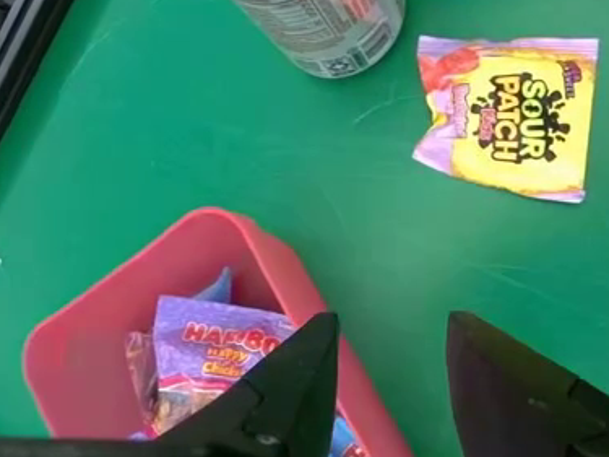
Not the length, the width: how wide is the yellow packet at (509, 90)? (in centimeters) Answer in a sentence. The yellow packet at (509, 90) has a width of 6.8 cm.
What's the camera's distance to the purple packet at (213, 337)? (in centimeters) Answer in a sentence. Measured from the camera, the purple packet at (213, 337) is 24.3 cm away.
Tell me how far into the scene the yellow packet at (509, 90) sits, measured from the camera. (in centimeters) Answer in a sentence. The yellow packet at (509, 90) sits 22.9 cm from the camera.
